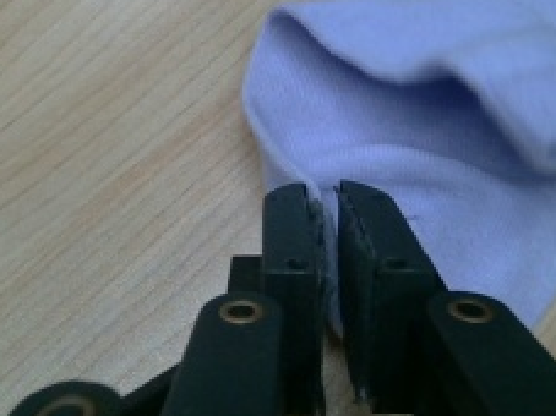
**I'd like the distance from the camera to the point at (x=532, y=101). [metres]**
It's about 0.096 m away.

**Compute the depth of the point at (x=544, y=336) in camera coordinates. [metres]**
It's roughly 0.107 m from the lens.

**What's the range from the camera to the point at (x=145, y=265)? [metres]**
Close to 0.113 m.

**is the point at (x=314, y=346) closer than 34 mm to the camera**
no

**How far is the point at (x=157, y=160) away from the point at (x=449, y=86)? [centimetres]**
Close to 6.7 cm.

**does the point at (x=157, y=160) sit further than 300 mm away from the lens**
no

